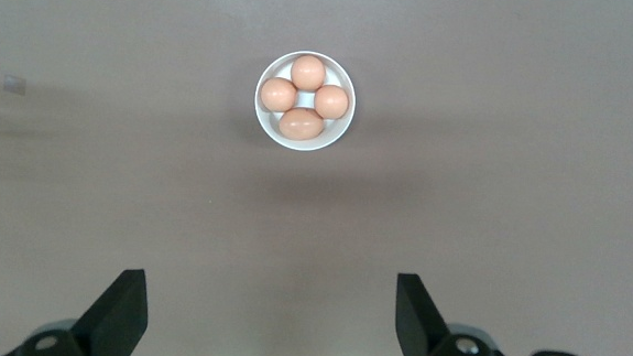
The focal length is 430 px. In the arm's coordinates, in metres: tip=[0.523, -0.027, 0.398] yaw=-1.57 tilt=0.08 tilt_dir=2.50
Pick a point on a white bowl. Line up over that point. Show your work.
White bowl: pixel (338, 130)
Going straight down, the gripper lands at: (305, 122)
Offset right in the picture ≈ 0.040 m
Offset up in the picture ≈ -0.011 m
Picture right, in the arm's axes = (cos(yaw), sin(yaw)) = (cos(-1.57), sin(-1.57)) = (0.001, -1.000)
Picture up, in the arm's axes = (-sin(yaw), cos(yaw)) = (1.000, 0.001)
Move = offset right × picture right + offset up × picture up = 0.040 × (0.001, -1.000) + (-0.011) × (1.000, 0.001) = (-0.011, -0.040) m
New position = tip + move = (0.523, -0.027) + (-0.011, -0.040) = (0.512, -0.067) m
Distance to move = √((-0.011)² + (-0.040)²) = 0.041 m
Lined up before the move (within 0.02 m)? 0.041 ≥ 0.02, so no
